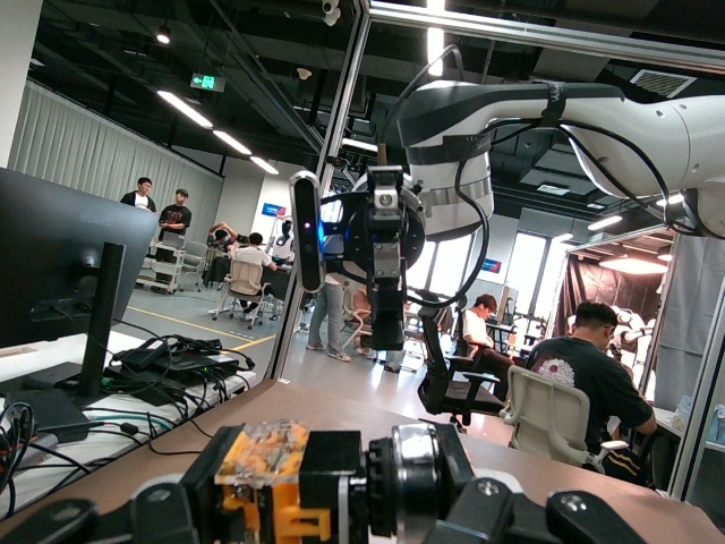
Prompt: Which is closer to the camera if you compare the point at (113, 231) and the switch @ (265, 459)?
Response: That's the switch @ (265, 459).

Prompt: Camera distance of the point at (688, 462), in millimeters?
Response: 1154 mm, roughly.

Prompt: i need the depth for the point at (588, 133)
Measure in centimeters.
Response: It's about 46.7 cm away.

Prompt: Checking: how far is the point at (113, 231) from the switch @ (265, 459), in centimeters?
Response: Close to 106.4 cm.

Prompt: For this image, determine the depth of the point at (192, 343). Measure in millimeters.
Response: 1262 mm from the camera.

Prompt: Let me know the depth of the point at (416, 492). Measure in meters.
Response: Roughly 0.118 m.

